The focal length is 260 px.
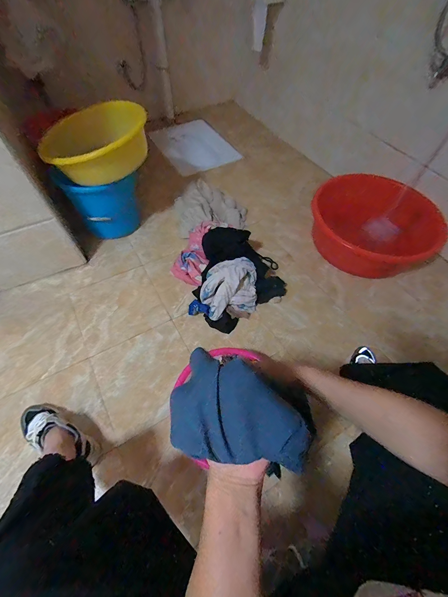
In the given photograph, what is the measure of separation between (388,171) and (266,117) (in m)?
0.859

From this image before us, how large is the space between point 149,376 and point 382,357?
2.687ft

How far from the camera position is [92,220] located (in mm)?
1060

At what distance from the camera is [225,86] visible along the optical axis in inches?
66.94

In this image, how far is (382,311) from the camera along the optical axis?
3.339 ft

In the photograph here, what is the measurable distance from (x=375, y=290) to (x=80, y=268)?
119.7 centimetres

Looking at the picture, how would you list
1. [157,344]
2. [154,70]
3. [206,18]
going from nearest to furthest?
[157,344], [206,18], [154,70]

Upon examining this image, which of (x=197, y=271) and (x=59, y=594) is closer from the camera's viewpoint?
(x=59, y=594)

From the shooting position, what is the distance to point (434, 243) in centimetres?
114.3

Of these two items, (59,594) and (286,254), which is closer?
(59,594)

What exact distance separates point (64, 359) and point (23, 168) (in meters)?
0.579

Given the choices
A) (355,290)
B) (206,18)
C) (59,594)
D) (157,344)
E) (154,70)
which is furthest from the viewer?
(154,70)

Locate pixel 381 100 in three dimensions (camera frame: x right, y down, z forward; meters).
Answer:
(0.673, -0.848, 1.114)

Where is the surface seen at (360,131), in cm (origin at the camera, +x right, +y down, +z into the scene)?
(68.1, -83.1, 129.7)

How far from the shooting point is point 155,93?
1.624m

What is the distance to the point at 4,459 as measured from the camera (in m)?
0.703

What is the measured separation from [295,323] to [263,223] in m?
0.537

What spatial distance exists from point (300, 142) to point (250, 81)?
47.4cm

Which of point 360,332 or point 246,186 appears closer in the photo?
point 360,332

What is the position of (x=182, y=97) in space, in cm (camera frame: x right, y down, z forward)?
(-29.7, -142.3, 184.6)

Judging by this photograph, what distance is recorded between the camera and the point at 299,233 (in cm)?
126.0

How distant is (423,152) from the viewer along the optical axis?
1.138 metres

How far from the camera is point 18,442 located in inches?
28.35
